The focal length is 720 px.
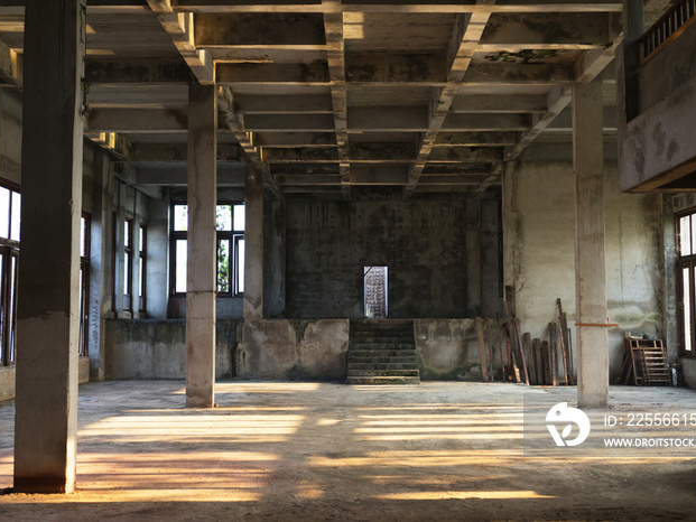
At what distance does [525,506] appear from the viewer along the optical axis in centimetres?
557

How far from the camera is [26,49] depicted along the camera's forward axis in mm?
6134

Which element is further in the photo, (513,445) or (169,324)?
(169,324)

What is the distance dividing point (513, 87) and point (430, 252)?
33.2ft

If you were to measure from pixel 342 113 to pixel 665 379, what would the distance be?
30.6ft

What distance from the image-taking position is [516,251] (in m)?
17.5

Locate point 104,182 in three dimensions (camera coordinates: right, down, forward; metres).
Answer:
(-5.97, -1.94, 17.60)

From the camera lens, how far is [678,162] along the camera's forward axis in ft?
20.8

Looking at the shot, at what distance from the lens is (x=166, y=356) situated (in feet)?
57.8

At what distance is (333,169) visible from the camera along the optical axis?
1889cm

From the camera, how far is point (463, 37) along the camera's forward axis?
389 inches

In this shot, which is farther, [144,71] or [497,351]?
[497,351]

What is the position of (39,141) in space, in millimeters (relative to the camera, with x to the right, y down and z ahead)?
(-2601, -1007, 6052)

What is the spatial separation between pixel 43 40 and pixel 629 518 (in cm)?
605

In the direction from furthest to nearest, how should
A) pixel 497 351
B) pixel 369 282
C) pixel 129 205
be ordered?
pixel 369 282 → pixel 129 205 → pixel 497 351

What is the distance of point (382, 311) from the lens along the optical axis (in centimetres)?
2778

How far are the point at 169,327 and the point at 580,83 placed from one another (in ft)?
36.1

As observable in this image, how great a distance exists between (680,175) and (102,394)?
11337 mm

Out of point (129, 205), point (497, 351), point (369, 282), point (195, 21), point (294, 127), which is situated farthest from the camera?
point (369, 282)

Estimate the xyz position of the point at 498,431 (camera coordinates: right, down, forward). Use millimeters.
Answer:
(1968, 2240, 9411)

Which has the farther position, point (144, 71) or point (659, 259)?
point (659, 259)

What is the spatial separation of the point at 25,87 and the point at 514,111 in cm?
962

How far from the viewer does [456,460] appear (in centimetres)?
746
